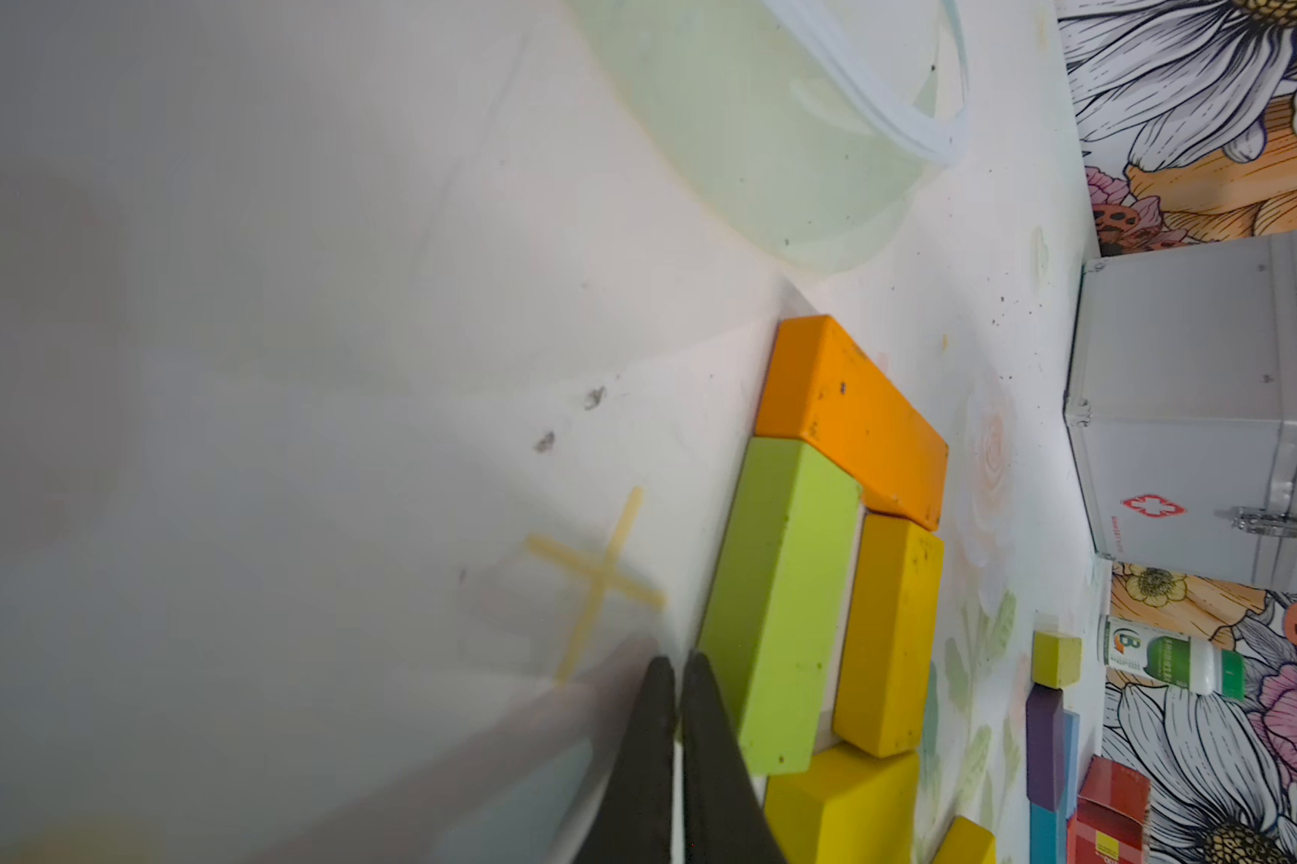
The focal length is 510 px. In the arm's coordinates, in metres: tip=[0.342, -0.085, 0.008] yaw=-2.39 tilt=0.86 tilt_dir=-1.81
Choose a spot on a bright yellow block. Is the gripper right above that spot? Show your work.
Bright yellow block: at (838, 809)
Spot straight below the gripper: (667, 676)
Offset right in the picture ≈ 0.038 m
Offset up in the picture ≈ -0.038 m
Picture right, in the arm's axes = (cos(yaw), sin(yaw)) = (cos(-2.39), sin(-2.39)) = (-0.731, -0.683)
Picture up, in the arm's axes = (-sin(yaw), cos(yaw)) = (0.683, -0.731)
Move = offset right * picture right + offset up * picture up = 0.038 * (-0.731, -0.683) + (-0.038) * (0.683, -0.731) = (-0.054, 0.002) m
Target = tip + move = (0.342, -0.085) + (-0.054, 0.002) = (0.288, -0.083) m
Distance to move = sqrt((-0.054)^2 + 0.002^2) = 0.054 m
Lined up (within 0.02 m)? 0.054 >= 0.02, so no
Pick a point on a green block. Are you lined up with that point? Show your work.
Green block: at (772, 616)
Spot straight below the gripper: (667, 676)
Offset right in the picture ≈ 0.016 m
Offset up in the picture ≈ 0.010 m
Picture right, in the arm's axes = (cos(yaw), sin(yaw)) = (cos(-2.39), sin(-2.39)) = (-0.731, -0.683)
Picture up, in the arm's axes = (-sin(yaw), cos(yaw)) = (0.683, -0.731)
Move = offset right * picture right + offset up * picture up = 0.016 * (-0.731, -0.683) + 0.010 * (0.683, -0.731) = (-0.005, -0.018) m
Target = tip + move = (0.342, -0.085) + (-0.005, -0.018) = (0.337, -0.103) m
Distance to move = sqrt((-0.005)^2 + (-0.018)^2) = 0.019 m
Lined up (within 0.02 m)? 0.019 < 0.02, so yes
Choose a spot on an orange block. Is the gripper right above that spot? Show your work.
Orange block: at (832, 402)
Spot straight below the gripper: (667, 676)
Offset right in the picture ≈ 0.039 m
Offset up in the picture ≈ 0.048 m
Picture right, in the arm's axes = (cos(yaw), sin(yaw)) = (cos(-2.39), sin(-2.39)) = (-0.731, -0.683)
Picture up, in the arm's axes = (-sin(yaw), cos(yaw)) = (0.683, -0.731)
Move = offset right * picture right + offset up * picture up = 0.039 * (-0.731, -0.683) + 0.048 * (0.683, -0.731) = (0.004, -0.062) m
Target = tip + move = (0.342, -0.085) + (0.004, -0.062) = (0.346, -0.147) m
Distance to move = sqrt(0.004^2 + (-0.062)^2) = 0.062 m
Lined up (within 0.02 m)? 0.062 >= 0.02, so no
